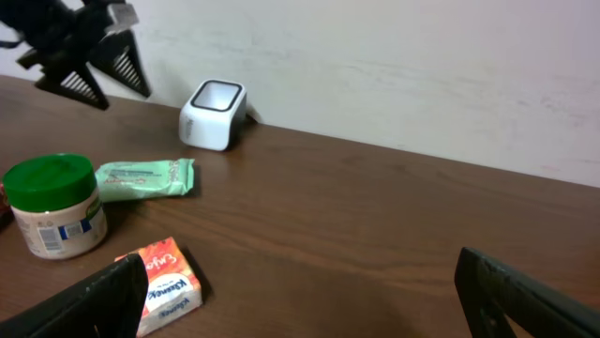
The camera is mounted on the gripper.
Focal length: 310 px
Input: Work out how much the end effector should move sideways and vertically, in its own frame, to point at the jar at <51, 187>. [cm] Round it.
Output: The sideways and vertical offset from the gripper's axis to the jar at <51, 187> is 21 cm to the left and 5 cm down.
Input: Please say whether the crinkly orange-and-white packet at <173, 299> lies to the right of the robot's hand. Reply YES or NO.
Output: NO
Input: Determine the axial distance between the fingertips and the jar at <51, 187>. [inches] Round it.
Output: Around 6 in forward.
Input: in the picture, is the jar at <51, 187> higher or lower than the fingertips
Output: In the picture, the jar at <51, 187> appears higher than the fingertips.
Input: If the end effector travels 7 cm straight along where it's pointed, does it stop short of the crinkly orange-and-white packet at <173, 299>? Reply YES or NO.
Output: YES
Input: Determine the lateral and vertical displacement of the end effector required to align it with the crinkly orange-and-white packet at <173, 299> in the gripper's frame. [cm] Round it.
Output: Move 10 cm to the left and 12 cm down.
